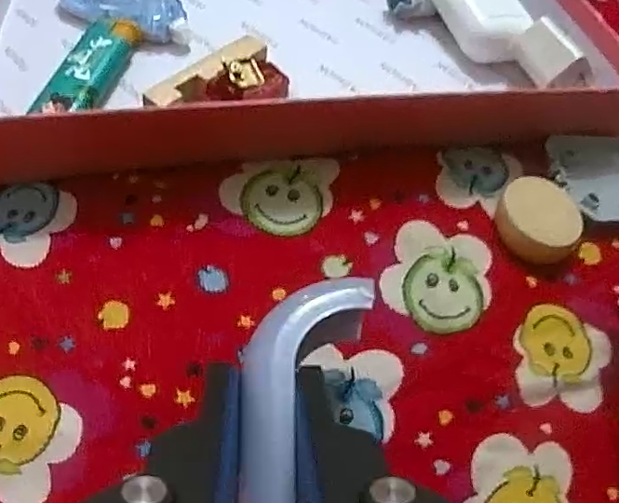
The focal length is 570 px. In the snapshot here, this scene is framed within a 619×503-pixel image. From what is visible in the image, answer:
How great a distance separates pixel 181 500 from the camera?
79 millimetres

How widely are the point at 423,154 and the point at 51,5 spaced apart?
0.626ft

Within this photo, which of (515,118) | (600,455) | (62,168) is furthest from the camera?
(515,118)

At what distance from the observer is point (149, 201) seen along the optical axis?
0.179 meters

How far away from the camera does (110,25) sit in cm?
21.4

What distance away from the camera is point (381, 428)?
0.476 ft

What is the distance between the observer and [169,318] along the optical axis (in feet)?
0.515

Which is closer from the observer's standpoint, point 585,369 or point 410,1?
point 585,369

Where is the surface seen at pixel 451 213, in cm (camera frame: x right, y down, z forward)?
(4.9, -1.3, 19.0)

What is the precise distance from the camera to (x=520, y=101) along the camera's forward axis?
19.0cm

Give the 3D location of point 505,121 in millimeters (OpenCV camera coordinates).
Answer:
(73, -47, 199)

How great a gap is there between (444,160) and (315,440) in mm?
136

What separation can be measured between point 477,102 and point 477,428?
106 millimetres

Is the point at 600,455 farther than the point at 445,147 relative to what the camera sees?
No

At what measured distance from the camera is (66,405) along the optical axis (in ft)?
0.455

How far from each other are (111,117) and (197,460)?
0.109 meters

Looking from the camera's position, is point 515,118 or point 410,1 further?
point 410,1

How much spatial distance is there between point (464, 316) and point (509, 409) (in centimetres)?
3.2

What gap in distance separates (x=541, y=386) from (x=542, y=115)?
103 mm

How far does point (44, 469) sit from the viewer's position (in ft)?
0.419

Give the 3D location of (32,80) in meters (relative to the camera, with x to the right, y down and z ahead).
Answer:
(-0.112, -0.070, 0.206)

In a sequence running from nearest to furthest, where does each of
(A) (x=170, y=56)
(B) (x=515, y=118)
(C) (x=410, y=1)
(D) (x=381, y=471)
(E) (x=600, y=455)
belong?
(D) (x=381, y=471), (E) (x=600, y=455), (B) (x=515, y=118), (A) (x=170, y=56), (C) (x=410, y=1)

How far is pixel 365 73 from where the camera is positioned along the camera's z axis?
8.92 inches
